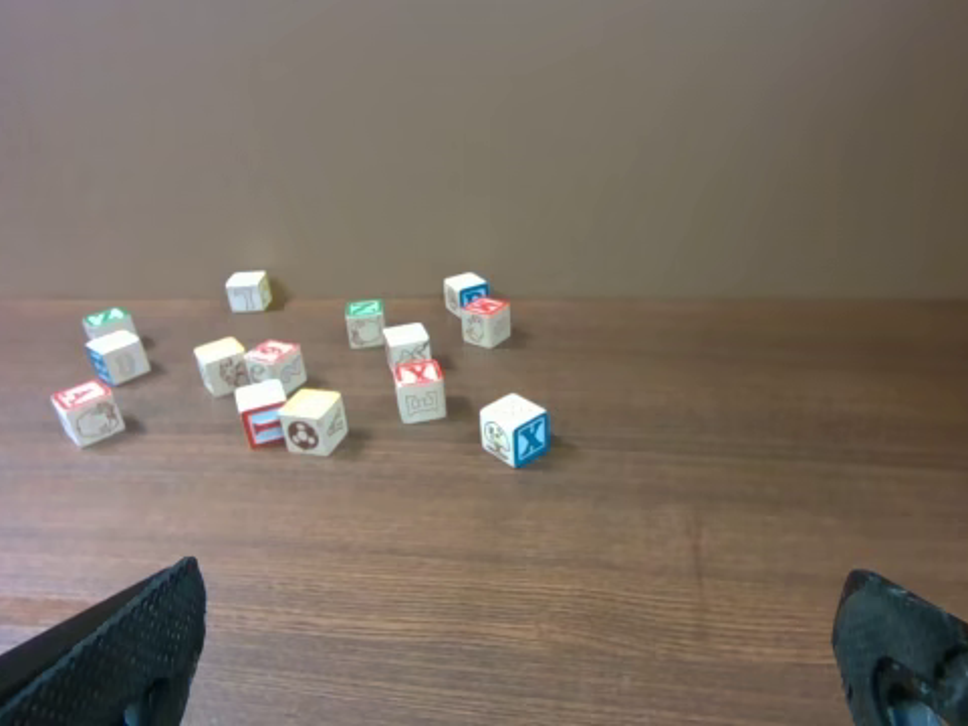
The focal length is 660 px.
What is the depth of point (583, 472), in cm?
39.6
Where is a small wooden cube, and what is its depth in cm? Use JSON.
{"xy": [85, 404], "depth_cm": 43.6}
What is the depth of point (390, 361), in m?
0.506
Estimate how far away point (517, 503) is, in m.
0.374
